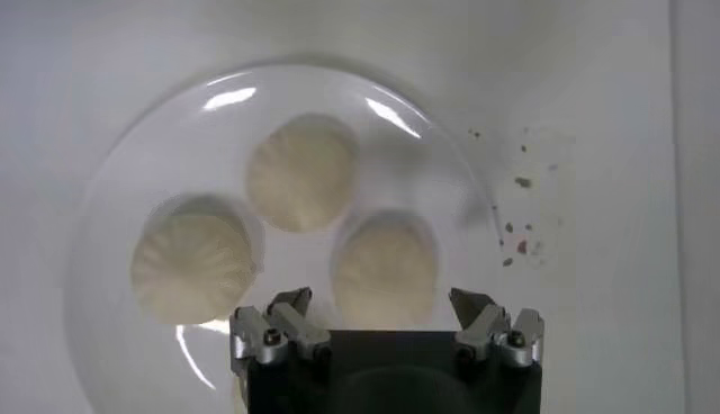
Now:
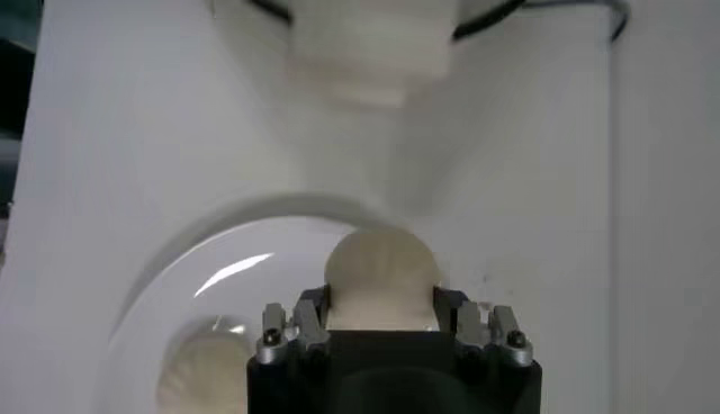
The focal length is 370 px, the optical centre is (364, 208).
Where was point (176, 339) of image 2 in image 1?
[162, 217]
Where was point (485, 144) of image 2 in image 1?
out of view
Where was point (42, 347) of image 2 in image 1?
[2, 231]
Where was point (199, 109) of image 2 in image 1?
out of view
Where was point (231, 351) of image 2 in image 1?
[230, 230]
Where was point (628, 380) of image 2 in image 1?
out of view
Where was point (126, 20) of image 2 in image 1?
out of view
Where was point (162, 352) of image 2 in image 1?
[146, 234]
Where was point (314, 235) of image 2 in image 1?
[326, 84]
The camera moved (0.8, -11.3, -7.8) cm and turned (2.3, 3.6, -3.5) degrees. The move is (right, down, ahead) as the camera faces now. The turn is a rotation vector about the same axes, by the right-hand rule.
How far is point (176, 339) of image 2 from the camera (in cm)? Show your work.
Match in image 1: (162, 217)
Lens distortion: small
Without the rotation = (162, 217) rotated by (-2.3, -3.6, 3.5) degrees = (130, 219)
Disparity in y = 219 - 339 = -120 px
Pixels from centre = 219 - 208 = 11 px
Depth = (focal length * move down - pixels from centre * move ahead) / disparity = (370 * (-11.3) - 11 * (-7.8)) / (-120) = (-4181 - (-85.8)) / (-120) = -4095.2 / (-120) = 34.1 cm
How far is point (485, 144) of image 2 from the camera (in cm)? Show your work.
Match in image 1: out of view, so can't triangulate
Depth: about 42.1 cm
